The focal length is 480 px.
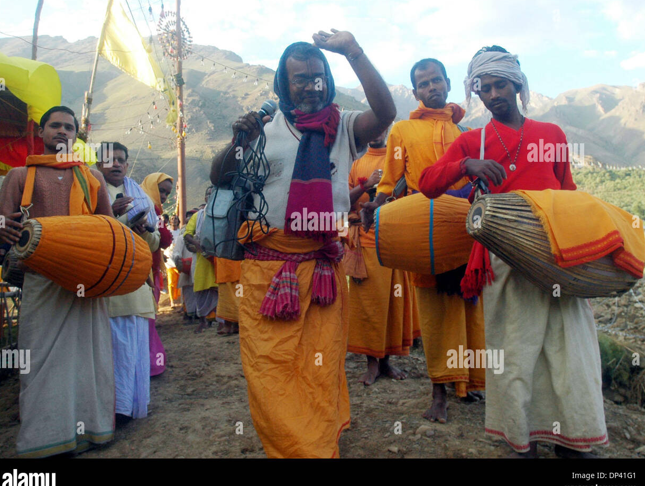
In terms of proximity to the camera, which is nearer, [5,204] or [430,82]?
[5,204]

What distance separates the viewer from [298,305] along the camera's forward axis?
96.1 inches

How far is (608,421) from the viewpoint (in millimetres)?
3112

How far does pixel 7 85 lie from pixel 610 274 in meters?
5.26

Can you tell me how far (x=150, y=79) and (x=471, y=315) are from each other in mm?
9697

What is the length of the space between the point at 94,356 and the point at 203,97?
69.2 metres

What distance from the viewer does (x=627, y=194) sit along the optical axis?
21142mm

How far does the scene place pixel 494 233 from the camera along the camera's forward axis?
2.22 metres

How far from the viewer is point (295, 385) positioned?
2.40 metres

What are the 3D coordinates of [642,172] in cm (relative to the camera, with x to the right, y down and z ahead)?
(1627, -361, 2450)

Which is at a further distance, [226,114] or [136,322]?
[226,114]

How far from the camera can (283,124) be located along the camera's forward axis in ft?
8.69

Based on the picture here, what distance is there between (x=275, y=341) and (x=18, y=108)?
4.71 metres

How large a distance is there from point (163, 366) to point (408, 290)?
263cm

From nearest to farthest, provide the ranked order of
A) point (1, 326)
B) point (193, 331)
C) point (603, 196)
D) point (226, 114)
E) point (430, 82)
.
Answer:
point (430, 82), point (1, 326), point (193, 331), point (603, 196), point (226, 114)

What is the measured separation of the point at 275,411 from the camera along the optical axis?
2319 mm

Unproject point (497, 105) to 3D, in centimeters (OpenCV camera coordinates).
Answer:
(97, -76, 266)

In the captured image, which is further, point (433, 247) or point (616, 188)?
point (616, 188)

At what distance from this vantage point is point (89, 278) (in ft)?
9.35

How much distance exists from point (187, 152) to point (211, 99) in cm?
1902

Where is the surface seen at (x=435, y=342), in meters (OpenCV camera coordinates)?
(0.82, 0.72, 3.45)

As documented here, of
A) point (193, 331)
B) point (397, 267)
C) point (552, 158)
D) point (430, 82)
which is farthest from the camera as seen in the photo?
point (193, 331)

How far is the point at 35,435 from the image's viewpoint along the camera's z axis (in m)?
2.89
